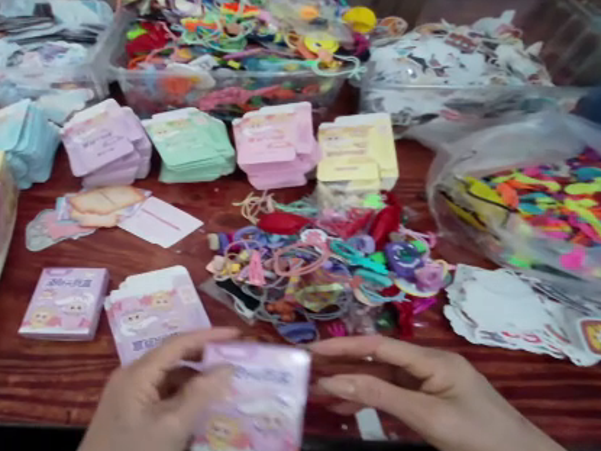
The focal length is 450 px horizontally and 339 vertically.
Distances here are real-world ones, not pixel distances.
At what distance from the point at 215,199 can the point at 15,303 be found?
0.28 m

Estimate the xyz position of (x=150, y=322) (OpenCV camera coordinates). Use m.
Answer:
(-0.139, 0.120, 0.405)

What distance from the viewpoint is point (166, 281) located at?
1.442 ft

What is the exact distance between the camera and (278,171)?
1.748 feet

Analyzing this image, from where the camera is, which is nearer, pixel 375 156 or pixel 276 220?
pixel 276 220

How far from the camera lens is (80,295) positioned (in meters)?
0.40

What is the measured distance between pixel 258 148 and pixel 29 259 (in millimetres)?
307

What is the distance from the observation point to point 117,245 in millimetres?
476

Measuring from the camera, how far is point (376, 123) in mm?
602

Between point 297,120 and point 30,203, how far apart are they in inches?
14.18

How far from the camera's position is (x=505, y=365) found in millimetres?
450

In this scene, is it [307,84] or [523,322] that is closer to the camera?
[523,322]

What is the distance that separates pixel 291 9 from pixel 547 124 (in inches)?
13.56

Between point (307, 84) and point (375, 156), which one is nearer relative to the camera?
point (375, 156)

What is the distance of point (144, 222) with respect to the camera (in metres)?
0.51

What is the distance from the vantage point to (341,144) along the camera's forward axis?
57.7 centimetres

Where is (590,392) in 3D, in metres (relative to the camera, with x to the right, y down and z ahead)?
(0.227, 0.181, 0.446)

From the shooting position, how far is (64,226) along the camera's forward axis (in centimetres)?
48.3

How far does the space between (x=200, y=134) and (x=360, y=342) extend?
0.38 m

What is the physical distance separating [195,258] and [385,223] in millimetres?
201

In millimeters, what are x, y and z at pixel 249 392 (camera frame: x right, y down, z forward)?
(-34, 142, 293)

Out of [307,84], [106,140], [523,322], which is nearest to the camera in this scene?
[523,322]

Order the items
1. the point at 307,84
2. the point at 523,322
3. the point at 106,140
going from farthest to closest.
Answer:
the point at 307,84
the point at 106,140
the point at 523,322
